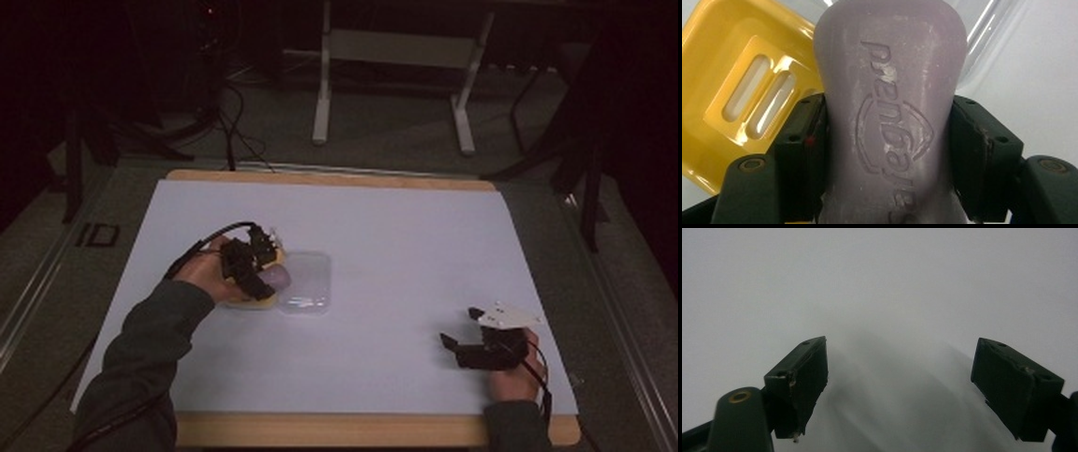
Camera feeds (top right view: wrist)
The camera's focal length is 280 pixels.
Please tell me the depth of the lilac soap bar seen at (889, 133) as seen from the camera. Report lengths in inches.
About 3.2 in.

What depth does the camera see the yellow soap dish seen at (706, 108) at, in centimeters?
About 14.8 cm.

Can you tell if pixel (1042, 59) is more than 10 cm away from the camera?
Yep.

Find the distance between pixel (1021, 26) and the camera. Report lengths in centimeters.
About 15.7 cm.

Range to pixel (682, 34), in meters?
About 0.120 m.

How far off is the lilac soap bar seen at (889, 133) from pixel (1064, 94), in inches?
About 4.9 in.

